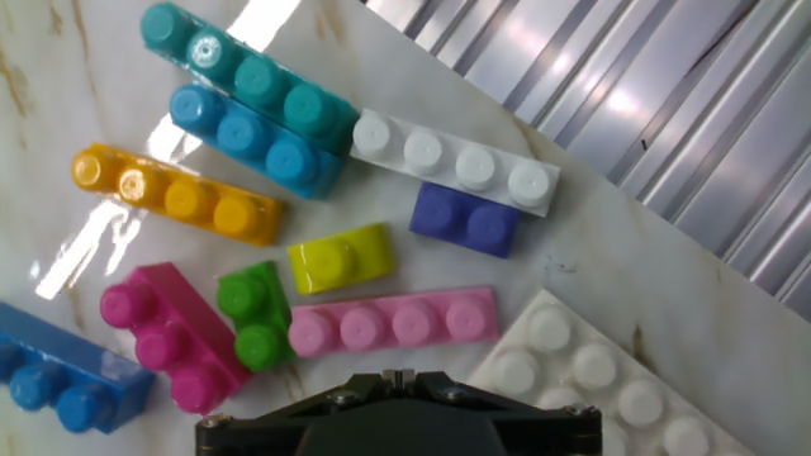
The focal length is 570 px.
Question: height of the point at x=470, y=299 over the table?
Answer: 34 mm

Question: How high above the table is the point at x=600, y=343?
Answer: 33 mm

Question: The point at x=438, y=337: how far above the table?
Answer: 23 mm

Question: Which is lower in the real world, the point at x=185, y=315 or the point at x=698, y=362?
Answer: The point at x=698, y=362

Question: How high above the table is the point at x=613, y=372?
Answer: 45 mm

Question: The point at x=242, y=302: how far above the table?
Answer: 39 mm

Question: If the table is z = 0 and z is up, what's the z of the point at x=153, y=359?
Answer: 56 mm

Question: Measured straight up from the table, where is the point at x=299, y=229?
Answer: 0 mm

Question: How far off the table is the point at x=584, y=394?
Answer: 34 mm

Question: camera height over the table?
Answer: 368 mm

